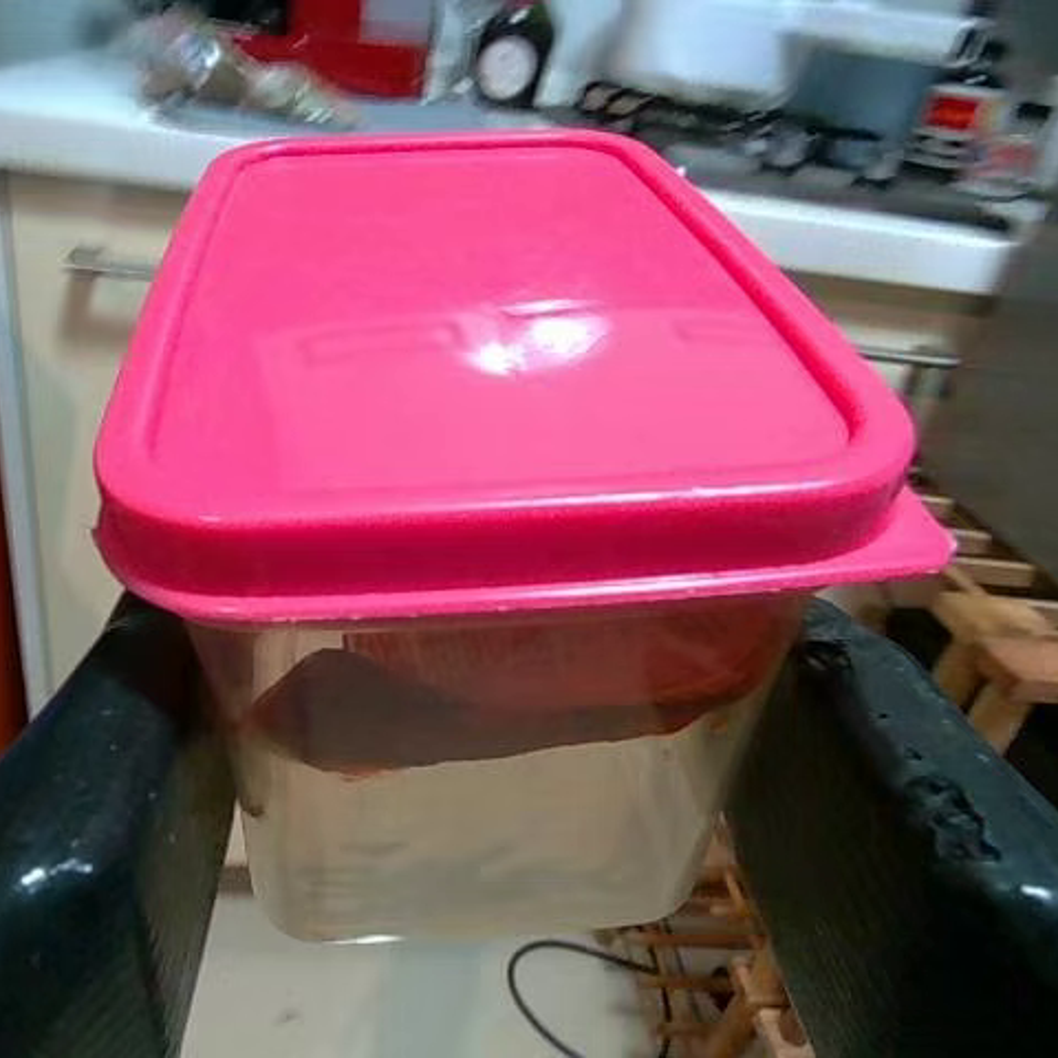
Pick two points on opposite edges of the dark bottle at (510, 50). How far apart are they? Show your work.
True size ≈ 7.2 cm
Edge pixels: (479, 40), (546, 62)
Size in pixels = sqrt((546 - 479)^2 + (62 - 40)^2) = 71 px
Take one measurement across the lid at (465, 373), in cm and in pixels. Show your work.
True size ≈ 6.1 cm
Edge pixels: (115, 388), (858, 357)
Size in pixels = sqrt((858 - 115)^2 + (388 - 357)^2) = 744 px
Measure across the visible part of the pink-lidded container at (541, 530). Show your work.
True size ≈ 6.1 cm
Edge pixels: (100, 546), (926, 517)
Size in pixels = sqrt((926 - 100)^2 + (546 - 517)^2) = 827 px
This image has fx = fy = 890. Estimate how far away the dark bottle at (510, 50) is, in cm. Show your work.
Distance = focal length * true size / size in pixels = 890 * 7.2 / 71 = 90.3 cm
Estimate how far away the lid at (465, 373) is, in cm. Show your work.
Distance = focal length * true size / size in pixels = 890 * 6.1 / 744 = 7.3 cm
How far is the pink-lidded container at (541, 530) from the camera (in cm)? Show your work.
Distance = focal length * true size / size in pixels = 890 * 6.1 / 827 = 6.6 cm
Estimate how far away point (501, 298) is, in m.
0.087
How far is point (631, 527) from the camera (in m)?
0.060
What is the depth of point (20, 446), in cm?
61.0
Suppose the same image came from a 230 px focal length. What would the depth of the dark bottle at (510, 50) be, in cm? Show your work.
Distance = focal length * true size / size in pixels = 230 * 7.2 / 71 = 23.3 cm
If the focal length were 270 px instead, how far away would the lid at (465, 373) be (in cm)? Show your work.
Distance = focal length * true size / size in pixels = 270 * 6.1 / 744 = 2.2 cm
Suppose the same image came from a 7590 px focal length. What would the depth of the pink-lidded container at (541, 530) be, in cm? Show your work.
Distance = focal length * true size / size in pixels = 7590 * 6.1 / 827 = 56.0 cm
